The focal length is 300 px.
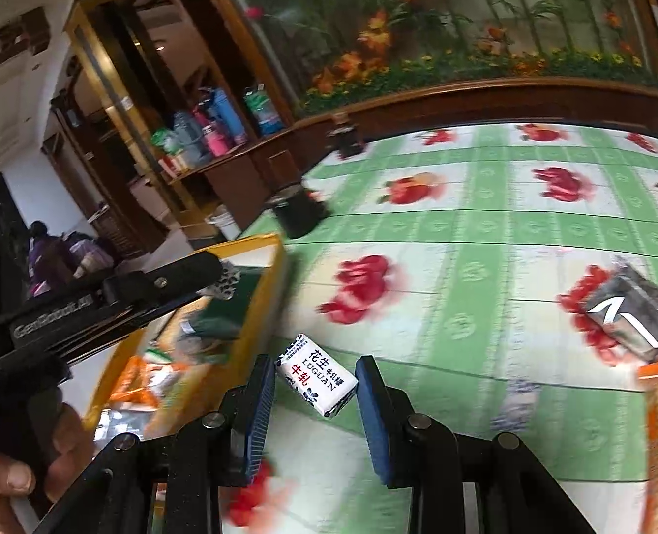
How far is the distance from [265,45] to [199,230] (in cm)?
148.2

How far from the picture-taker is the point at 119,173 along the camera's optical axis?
2976mm

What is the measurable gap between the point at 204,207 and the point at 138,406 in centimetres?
205.7

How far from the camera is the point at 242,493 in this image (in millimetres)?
158

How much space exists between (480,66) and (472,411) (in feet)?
4.099

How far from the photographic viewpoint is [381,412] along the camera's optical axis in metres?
0.083

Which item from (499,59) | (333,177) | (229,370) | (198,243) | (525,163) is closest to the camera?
(229,370)

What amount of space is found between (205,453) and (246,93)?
5.439 feet

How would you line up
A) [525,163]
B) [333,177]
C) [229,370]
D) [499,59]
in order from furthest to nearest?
[499,59]
[333,177]
[525,163]
[229,370]

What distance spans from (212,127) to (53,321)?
1.652 m

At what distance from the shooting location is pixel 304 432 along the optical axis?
0.608ft

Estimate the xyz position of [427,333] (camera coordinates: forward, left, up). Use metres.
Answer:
(0.212, -0.073, -0.049)

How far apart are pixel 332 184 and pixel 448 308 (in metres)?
0.340

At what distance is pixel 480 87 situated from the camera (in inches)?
34.54

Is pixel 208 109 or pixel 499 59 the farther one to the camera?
pixel 208 109

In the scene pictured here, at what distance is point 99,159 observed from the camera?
2698mm

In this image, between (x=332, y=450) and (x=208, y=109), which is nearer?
(x=332, y=450)

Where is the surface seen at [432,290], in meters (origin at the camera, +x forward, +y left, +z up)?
(0.242, -0.087, -0.019)

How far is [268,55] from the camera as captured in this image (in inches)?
46.61

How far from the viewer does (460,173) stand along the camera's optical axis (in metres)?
0.372

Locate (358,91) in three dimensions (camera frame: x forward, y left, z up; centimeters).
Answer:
(115.8, -13.9, 77.2)

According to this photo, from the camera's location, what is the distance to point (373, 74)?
1090 millimetres

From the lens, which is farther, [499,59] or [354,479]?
[499,59]
